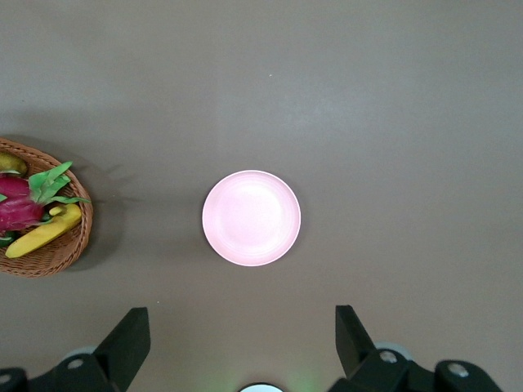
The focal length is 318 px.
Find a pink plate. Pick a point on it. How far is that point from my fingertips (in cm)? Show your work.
Where the fingertips would meet: at (242, 312), depth ≈ 16.4 cm
Pink plate: at (251, 217), depth ≈ 65.0 cm
Ahead = object depth - fingertip depth = 65.0 - 16.4 = 48.6 cm
Right of the fingertips ≈ -1.4 cm
Down from the fingertips ≈ -1.8 cm
Distance = √(ahead² + right² + down²) = √(48.6² + (-1.4)² + (-1.8)²) = 48.7 cm
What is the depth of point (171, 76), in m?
0.62
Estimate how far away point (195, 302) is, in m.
0.68
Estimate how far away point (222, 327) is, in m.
0.69
